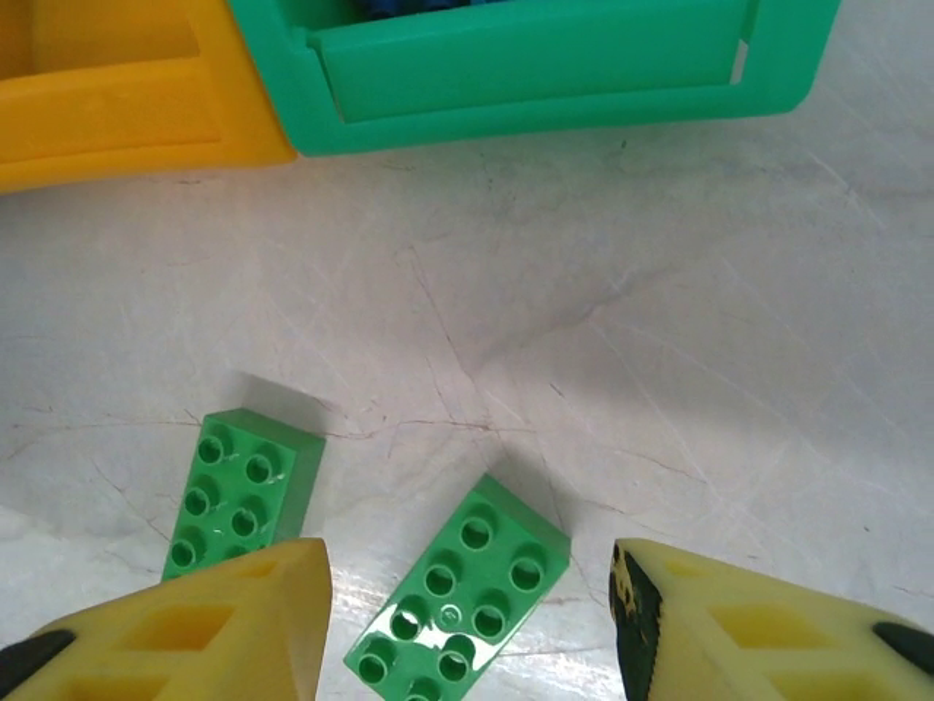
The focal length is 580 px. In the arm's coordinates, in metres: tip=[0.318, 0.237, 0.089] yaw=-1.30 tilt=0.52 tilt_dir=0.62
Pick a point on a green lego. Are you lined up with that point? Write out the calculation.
Green lego: pixel (498, 555)
Where the gripper would land: (517, 482)
Gap right in the picture ~ -0.003 m
Gap up in the picture ~ -0.016 m
Picture right, in the arm's axes = (cos(yaw), sin(yaw)) = (cos(-1.30), sin(-1.30)) = (0.267, -0.964)
Picture up, in the arm's axes = (-sin(yaw), cos(yaw)) = (0.964, 0.267)
Move = gap right * picture right + gap up * picture up = -0.003 * (0.267, -0.964) + (-0.016) * (0.964, 0.267) = (-0.016, -0.001) m
New position = tip + move = (0.318, 0.237) + (-0.016, -0.001) = (0.302, 0.236) m
Distance to move = sqrt((-0.016)**2 + (-0.001)**2) = 0.016 m
Lined up (within 0.02 m)? 0.016 < 0.02, so yes
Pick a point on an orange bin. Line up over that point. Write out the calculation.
Orange bin: pixel (118, 86)
Where the gripper would land: (517, 482)
Gap right in the picture ~ -0.094 m
Gap up in the picture ~ 0.104 m
Picture right, in the arm's axes = (cos(yaw), sin(yaw)) = (cos(-1.30), sin(-1.30)) = (0.267, -0.964)
Picture up, in the arm's axes = (-sin(yaw), cos(yaw)) = (0.964, 0.267)
Move = gap right * picture right + gap up * picture up = -0.094 * (0.267, -0.964) + 0.104 * (0.964, 0.267) = (0.075, 0.118) m
New position = tip + move = (0.318, 0.237) + (0.075, 0.118) = (0.393, 0.355) m
Distance to move = sqrt(0.075**2 + 0.118**2) = 0.140 m
Lined up before moving (within 0.02 m)? 0.140 >= 0.02, so no
